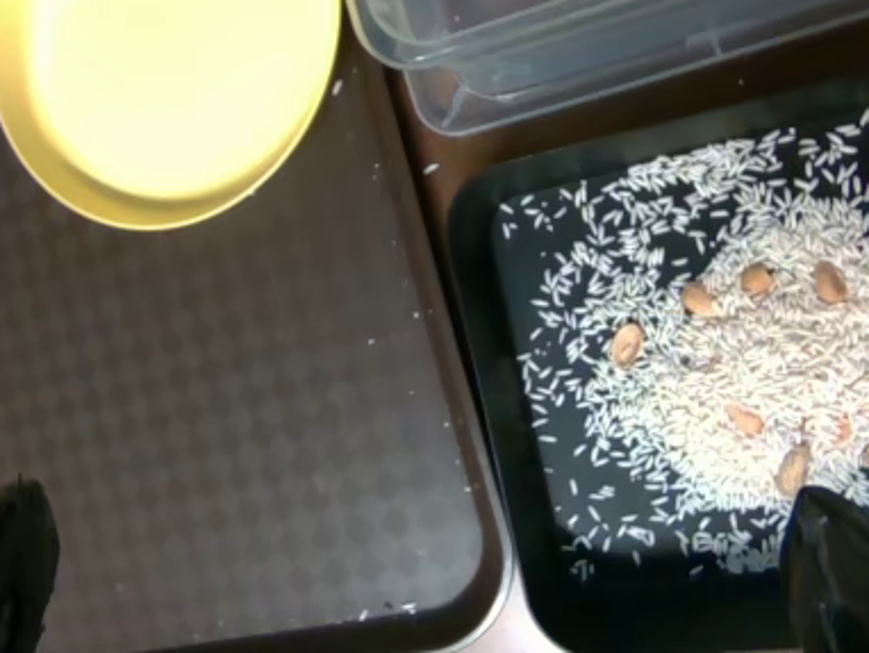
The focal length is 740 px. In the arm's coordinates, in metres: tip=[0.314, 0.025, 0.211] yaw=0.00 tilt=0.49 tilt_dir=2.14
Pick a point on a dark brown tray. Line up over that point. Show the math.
Dark brown tray: at (201, 372)
Going straight down, the gripper lands at: (560, 356)
Error right in the picture ≈ -0.168 m
Error up in the picture ≈ -0.015 m
Picture right, in the arm's axes = (cos(yaw), sin(yaw)) = (cos(0.00), sin(0.00)) = (1.000, 0.000)
Picture up, in the arm's axes = (-sin(yaw), cos(yaw)) = (0.000, 1.000)
Move = error right · picture right + error up · picture up = -0.168 · (1.000, 0.000) + (-0.015) · (0.000, 1.000) = (-0.168, -0.015) m
Goal = tip + move = (0.314, 0.025) + (-0.168, -0.015) = (0.146, 0.010) m
Length of the move = √((-0.168)² + (-0.015)²) = 0.169 m
Lined up before moving (within 0.02 m)? 0.169 ≥ 0.02, so no
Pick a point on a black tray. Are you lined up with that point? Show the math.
Black tray: at (647, 613)
Going straight down, the gripper lands at: (560, 356)
Error right in the picture ≈ 0.036 m
Error up in the picture ≈ -0.101 m
Picture right, in the arm's axes = (cos(yaw), sin(yaw)) = (cos(0.00), sin(0.00)) = (1.000, 0.000)
Picture up, in the arm's axes = (-sin(yaw), cos(yaw)) = (0.000, 1.000)
Move = error right · picture right + error up · picture up = 0.036 · (1.000, 0.000) + (-0.101) · (0.000, 1.000) = (0.036, -0.101) m
Goal = tip + move = (0.314, 0.025) + (0.036, -0.101) = (0.350, -0.076) m
Length of the move = √(0.036² + (-0.101)²) = 0.107 m
Lined up (within 0.02 m)? 0.107 ≥ 0.02, so no
